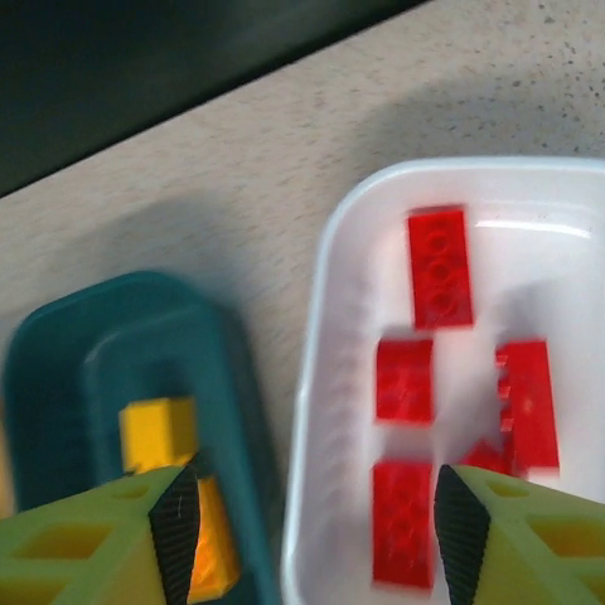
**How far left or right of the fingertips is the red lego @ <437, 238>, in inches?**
2.7 inches right

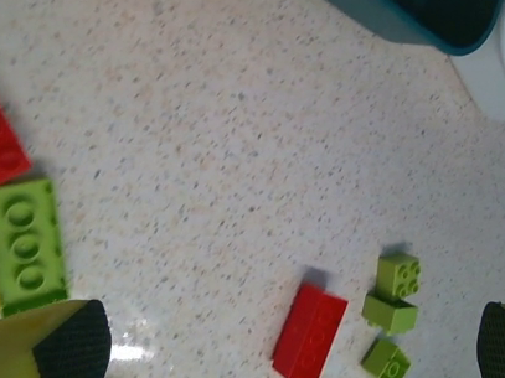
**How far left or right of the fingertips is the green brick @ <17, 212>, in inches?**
5.0 inches left

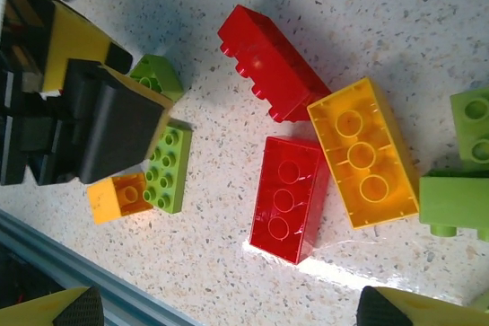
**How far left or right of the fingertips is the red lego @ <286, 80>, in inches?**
1.1 inches right

